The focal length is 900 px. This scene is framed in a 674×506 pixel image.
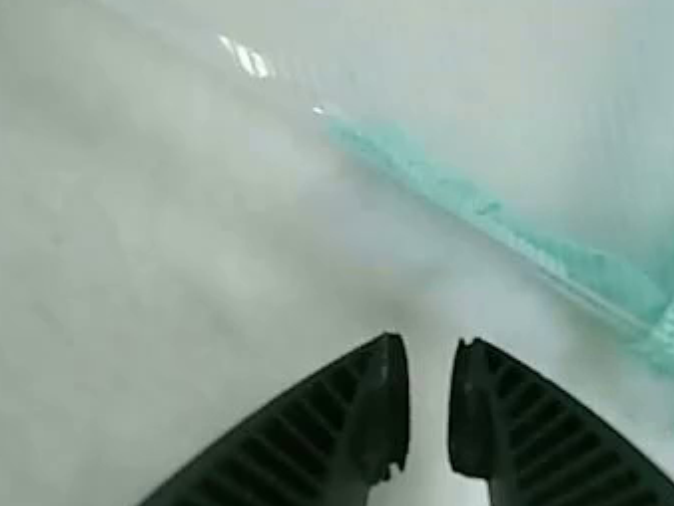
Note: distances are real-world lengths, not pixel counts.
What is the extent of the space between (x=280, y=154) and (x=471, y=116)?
3.3 cm

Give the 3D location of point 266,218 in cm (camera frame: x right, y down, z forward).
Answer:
(-1.2, -0.6, 15.6)

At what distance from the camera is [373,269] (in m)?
0.15

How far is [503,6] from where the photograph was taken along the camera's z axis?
15.5 centimetres

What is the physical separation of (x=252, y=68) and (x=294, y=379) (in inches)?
2.11

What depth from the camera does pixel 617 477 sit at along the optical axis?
10.1cm

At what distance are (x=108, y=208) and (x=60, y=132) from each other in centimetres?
1.5

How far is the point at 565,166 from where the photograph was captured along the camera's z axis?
0.15 m

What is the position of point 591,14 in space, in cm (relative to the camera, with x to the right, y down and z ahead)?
(4.4, -4.2, 15.2)

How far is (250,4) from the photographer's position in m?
0.16

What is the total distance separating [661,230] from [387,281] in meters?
0.05

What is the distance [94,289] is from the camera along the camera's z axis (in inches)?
6.21

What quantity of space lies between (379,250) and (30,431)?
0.06 metres

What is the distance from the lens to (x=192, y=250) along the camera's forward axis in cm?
15.7

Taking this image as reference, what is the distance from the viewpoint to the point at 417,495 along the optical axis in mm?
147

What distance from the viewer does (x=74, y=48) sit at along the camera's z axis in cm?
16.3

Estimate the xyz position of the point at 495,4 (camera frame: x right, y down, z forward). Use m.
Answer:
(0.027, -0.043, 0.155)
